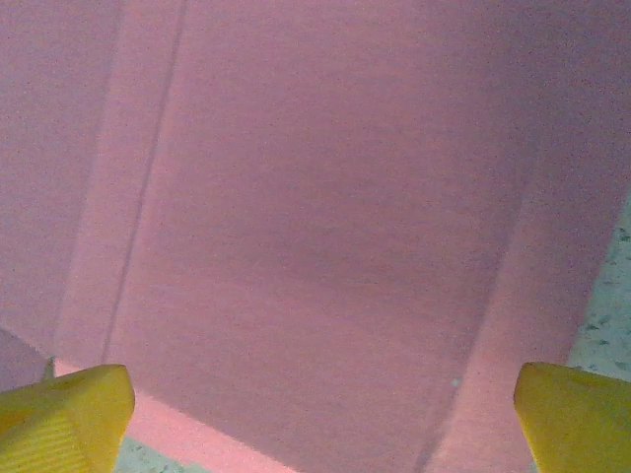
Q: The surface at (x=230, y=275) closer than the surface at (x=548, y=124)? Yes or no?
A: no
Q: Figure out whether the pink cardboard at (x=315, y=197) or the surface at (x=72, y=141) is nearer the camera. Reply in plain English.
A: Comparing how far the surface at (x=72, y=141) and the pink cardboard at (x=315, y=197) are from the camera, the nearer is the pink cardboard at (x=315, y=197).
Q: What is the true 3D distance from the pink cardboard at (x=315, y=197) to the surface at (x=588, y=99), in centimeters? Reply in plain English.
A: From the pink cardboard at (x=315, y=197) to the surface at (x=588, y=99) it is 8.8cm.
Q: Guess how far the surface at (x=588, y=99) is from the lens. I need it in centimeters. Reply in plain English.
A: The surface at (x=588, y=99) lies at roughly 11.2cm from the camera.
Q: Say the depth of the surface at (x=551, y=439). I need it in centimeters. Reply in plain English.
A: The surface at (x=551, y=439) lies at roughly 8.0cm from the camera.
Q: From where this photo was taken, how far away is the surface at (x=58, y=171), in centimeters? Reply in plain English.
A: In camera coordinates, the surface at (x=58, y=171) has a depth of 17.4cm.
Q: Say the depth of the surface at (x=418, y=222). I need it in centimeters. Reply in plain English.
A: The surface at (x=418, y=222) sits 12.7cm from the camera.
